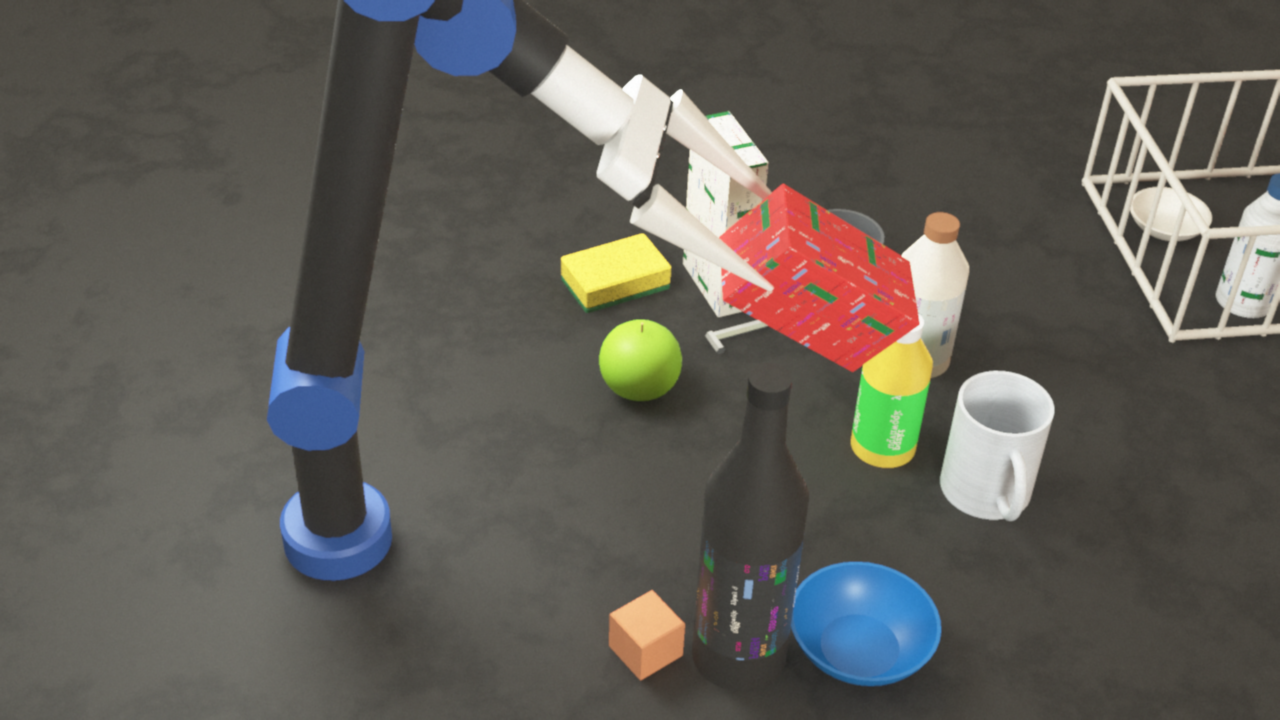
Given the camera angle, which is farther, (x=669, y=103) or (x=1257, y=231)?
(x=1257, y=231)

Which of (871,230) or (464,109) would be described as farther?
(464,109)

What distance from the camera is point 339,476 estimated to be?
1307 mm

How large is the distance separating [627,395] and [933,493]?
29.0cm

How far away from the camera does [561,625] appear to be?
133.4cm

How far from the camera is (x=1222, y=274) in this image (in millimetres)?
1662

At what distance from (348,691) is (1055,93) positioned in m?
1.141

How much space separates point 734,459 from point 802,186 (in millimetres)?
693

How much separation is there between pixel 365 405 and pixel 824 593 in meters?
0.466

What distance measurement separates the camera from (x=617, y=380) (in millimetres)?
1497

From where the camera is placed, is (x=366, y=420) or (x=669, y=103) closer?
(x=669, y=103)

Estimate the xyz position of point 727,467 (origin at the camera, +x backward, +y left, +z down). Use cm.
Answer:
(-116.9, -6.2, 7.7)

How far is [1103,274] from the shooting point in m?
1.696

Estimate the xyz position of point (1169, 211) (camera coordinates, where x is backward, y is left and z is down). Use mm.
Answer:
(-1772, -572, -160)

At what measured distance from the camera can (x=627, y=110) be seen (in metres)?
1.140

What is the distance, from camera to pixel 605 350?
1505 millimetres

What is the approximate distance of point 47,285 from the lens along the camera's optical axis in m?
1.631

